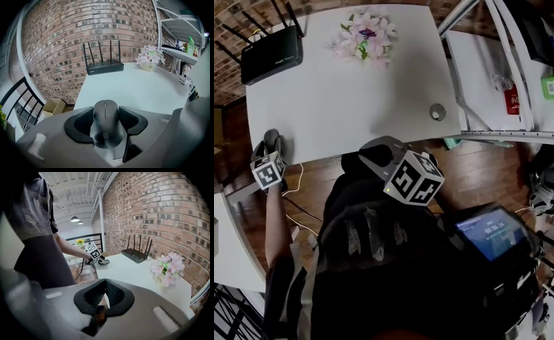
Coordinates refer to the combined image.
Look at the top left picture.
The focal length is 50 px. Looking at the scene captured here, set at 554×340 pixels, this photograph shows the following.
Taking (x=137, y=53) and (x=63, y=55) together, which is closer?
(x=63, y=55)

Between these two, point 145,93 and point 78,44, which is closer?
point 145,93

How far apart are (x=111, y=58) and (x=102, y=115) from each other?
0.459 metres

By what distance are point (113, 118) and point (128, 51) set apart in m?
0.617

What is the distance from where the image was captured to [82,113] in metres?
0.061

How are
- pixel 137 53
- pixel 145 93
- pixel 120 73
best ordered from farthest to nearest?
pixel 137 53, pixel 120 73, pixel 145 93

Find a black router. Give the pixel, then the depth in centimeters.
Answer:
[105, 67], 29.2 centimeters

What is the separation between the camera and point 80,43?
1.237 feet

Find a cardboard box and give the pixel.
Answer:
(54,106)

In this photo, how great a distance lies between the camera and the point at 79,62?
48.0cm

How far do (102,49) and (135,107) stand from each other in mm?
528

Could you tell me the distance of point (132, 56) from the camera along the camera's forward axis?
50.7 cm

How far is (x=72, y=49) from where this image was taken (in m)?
0.395

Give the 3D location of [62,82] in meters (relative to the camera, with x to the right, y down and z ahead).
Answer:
(-0.620, 0.005, 0.584)

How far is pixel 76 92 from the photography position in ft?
2.328

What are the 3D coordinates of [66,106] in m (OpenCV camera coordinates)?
(-0.838, 0.523, 0.839)

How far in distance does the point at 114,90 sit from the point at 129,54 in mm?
521

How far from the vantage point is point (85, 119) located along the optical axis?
6.2 centimetres

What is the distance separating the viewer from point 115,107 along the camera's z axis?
0.098 metres

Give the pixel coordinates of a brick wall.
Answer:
(82, 26)

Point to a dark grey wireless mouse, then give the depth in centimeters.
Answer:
(105, 124), 7.0 centimeters
